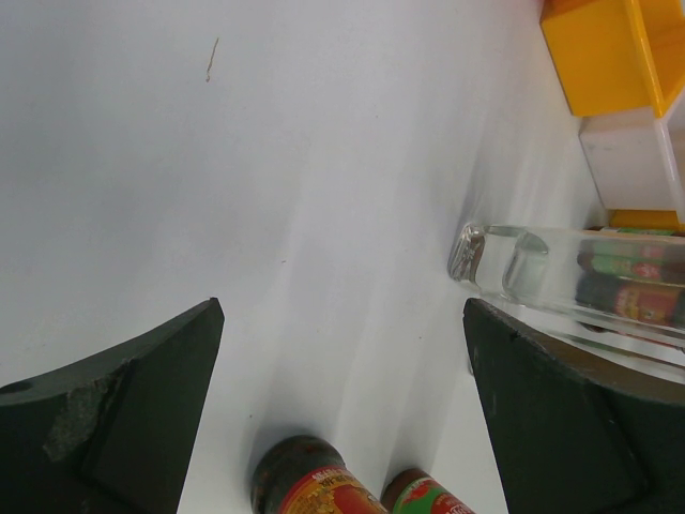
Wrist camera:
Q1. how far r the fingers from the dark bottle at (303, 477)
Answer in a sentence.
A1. Distance is 151 millimetres.

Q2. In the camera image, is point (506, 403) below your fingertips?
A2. Yes.

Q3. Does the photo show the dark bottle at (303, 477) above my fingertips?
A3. No.

